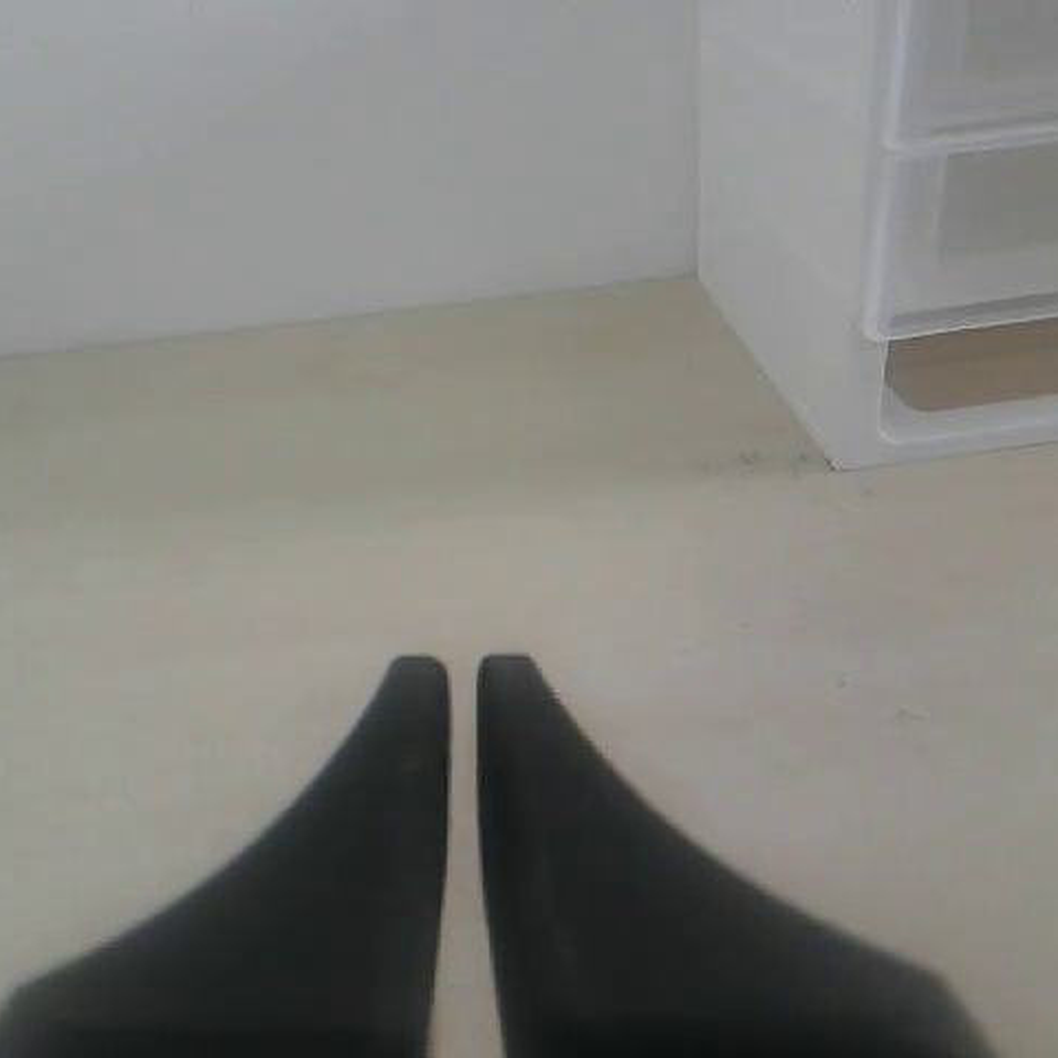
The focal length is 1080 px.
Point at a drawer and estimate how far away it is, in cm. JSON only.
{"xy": [1041, 230], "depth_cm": 42.9}
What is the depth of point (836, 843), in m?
0.308
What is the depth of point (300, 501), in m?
0.492
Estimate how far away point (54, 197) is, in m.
0.612
